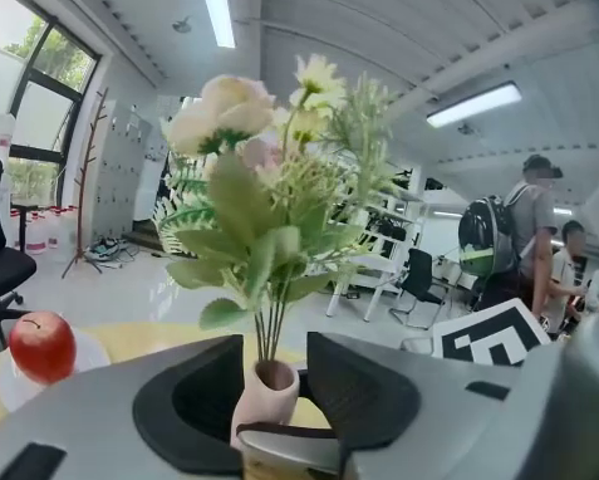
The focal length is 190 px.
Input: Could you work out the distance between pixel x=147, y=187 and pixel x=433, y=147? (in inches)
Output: About 196.1 in.
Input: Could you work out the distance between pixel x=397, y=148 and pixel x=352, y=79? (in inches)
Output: About 74.2 in.
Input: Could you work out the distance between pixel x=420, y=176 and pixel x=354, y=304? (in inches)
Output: About 111.4 in.
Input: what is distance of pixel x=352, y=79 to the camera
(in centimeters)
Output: About 195.7 cm.
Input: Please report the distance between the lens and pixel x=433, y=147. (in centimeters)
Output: About 294.2 cm.
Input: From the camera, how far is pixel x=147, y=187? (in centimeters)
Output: About 244.3 cm.
